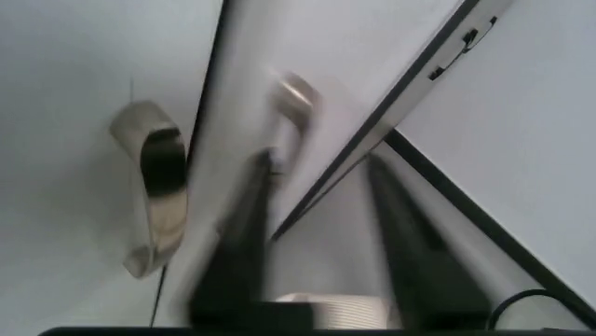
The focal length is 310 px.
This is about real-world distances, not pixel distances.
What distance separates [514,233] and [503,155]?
0.228 meters

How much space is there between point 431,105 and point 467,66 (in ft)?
0.437

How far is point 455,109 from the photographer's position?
2.695 feet

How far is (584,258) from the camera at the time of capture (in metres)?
0.755

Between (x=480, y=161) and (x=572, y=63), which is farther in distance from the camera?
(x=480, y=161)

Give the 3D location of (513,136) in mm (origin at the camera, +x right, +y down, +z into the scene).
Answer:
(556, -87, 760)

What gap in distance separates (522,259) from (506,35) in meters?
0.581

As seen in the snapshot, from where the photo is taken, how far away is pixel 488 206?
0.862 metres

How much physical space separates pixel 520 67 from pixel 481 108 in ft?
0.399

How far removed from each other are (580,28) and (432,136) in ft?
1.253

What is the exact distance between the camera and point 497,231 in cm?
85.3

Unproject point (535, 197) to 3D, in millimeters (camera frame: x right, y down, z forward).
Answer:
(627, 69, 779)

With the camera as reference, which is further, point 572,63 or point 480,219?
point 480,219

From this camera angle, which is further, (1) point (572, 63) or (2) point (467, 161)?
(2) point (467, 161)

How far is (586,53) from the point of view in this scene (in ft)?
2.056

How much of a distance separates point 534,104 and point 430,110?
0.238 m

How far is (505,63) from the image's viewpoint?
2.336 feet

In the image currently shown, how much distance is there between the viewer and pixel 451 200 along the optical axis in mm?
916

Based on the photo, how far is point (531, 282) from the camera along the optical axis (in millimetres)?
794

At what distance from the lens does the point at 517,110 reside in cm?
73.4

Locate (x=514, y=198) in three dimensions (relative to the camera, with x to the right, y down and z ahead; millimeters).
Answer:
(595, 74, 811)
